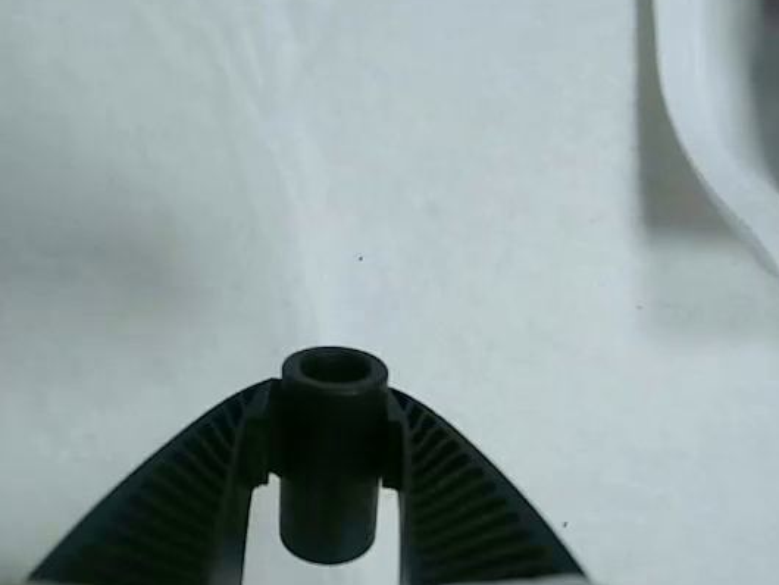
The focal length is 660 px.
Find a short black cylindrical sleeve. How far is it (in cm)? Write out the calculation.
Position in the image: (329, 475)
Opposite edges: (320, 561), (336, 349)
Size in the image = sqrt((336 - 320)^2 + (561 - 349)^2) = 213 px
Actual size ≈ 4.4 cm
Distance from the camera = focal length * actual size / size in the image = 660 * 4.4 / 213 = 13.6 cm
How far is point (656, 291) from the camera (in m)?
0.209
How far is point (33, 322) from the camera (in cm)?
19.5
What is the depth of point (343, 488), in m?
0.129
